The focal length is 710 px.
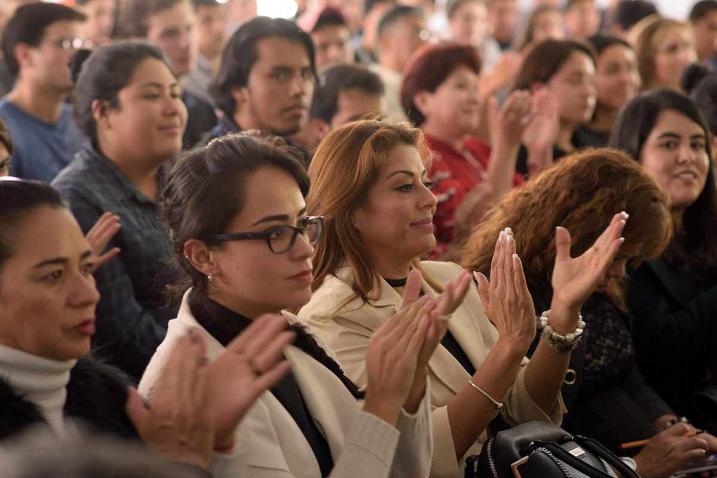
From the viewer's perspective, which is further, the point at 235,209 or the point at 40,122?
the point at 40,122

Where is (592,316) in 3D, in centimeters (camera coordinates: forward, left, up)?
(222, -73, -24)

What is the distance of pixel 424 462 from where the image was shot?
1468 millimetres

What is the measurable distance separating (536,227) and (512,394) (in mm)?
532

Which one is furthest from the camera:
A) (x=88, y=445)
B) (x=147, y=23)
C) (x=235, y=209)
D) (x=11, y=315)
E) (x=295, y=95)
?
(x=147, y=23)

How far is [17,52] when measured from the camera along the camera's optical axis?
3281 mm

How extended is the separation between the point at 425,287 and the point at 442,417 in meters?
0.42

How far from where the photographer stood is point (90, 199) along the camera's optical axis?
2232mm

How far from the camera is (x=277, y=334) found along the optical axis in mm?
1126

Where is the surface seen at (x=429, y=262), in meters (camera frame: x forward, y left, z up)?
(2.16, -0.22, -0.07)

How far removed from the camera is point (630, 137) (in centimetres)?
289

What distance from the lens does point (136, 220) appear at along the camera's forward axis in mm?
2285

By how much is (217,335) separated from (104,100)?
134 cm

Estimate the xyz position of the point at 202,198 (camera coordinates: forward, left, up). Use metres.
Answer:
(1.42, 0.31, 0.08)

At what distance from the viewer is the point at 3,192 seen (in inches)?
47.4

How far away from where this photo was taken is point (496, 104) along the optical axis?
358 centimetres

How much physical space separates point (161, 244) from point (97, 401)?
1.09 metres

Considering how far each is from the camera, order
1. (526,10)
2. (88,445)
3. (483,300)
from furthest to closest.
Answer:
1. (526,10)
2. (483,300)
3. (88,445)

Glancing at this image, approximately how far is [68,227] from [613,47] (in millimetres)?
3619

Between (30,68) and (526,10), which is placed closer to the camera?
(30,68)

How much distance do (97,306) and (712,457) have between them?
190 cm

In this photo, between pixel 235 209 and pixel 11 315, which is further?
pixel 235 209

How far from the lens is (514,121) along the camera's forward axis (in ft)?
10.2
